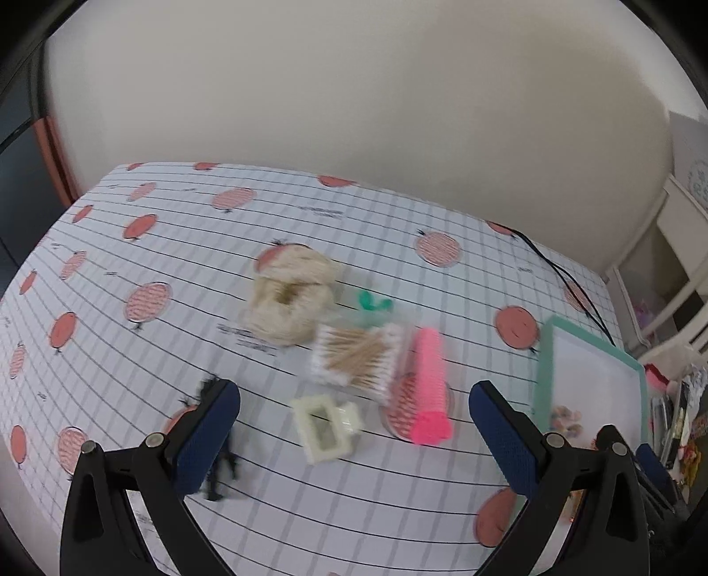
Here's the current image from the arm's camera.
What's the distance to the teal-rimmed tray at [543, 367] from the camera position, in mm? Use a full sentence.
Relative to the camera, the teal-rimmed tray at [543, 367] sits at a depth of 239 millimetres.

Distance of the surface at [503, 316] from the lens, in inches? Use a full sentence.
The estimated depth of the surface at [503, 316] from the camera is 11.5 inches.

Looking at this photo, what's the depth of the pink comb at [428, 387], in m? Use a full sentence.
The estimated depth of the pink comb at [428, 387] from the camera is 0.210 metres.

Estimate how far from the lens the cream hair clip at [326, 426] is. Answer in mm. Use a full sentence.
The depth of the cream hair clip at [326, 426] is 192 millimetres.

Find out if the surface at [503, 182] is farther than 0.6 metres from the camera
nope

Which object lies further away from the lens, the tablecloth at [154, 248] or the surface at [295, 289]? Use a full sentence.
Between the tablecloth at [154, 248] and the surface at [295, 289], the greater distance from the camera belongs to the tablecloth at [154, 248].

